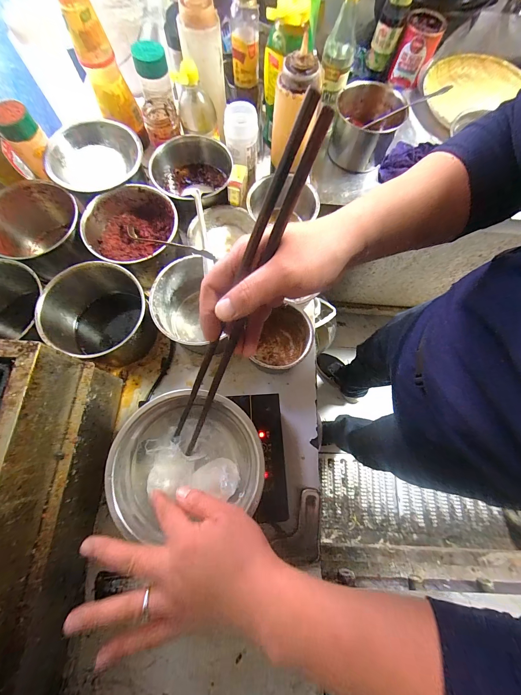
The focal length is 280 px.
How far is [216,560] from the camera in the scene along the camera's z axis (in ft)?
0.804

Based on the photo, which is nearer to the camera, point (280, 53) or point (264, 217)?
point (264, 217)

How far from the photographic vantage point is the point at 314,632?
0.707 ft

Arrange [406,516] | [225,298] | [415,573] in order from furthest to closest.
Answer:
[406,516] > [415,573] > [225,298]

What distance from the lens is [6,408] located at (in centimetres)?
28.3

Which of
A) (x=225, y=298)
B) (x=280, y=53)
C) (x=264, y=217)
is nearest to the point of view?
(x=264, y=217)

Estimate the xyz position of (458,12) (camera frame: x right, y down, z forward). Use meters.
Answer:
(0.526, -0.891, 0.738)

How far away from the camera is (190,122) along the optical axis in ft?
1.798

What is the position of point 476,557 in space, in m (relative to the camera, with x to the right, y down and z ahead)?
(0.625, 0.607, 0.802)

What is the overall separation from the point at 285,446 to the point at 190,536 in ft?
0.800

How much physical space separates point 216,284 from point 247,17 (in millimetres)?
639

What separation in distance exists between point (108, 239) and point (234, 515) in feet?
1.641

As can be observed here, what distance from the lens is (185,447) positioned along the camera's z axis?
0.392 m

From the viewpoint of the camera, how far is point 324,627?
217 millimetres

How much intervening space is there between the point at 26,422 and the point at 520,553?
1.261m

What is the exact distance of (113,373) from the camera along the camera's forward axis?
50.4 cm

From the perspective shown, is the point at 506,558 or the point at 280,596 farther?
the point at 506,558

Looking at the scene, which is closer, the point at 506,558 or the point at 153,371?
the point at 153,371

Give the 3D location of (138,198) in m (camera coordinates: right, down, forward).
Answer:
(-0.228, -0.279, 0.519)

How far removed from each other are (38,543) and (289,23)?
821 mm

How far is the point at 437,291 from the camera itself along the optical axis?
1103 mm

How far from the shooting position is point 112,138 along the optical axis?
21.18 inches

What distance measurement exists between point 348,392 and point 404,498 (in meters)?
0.526
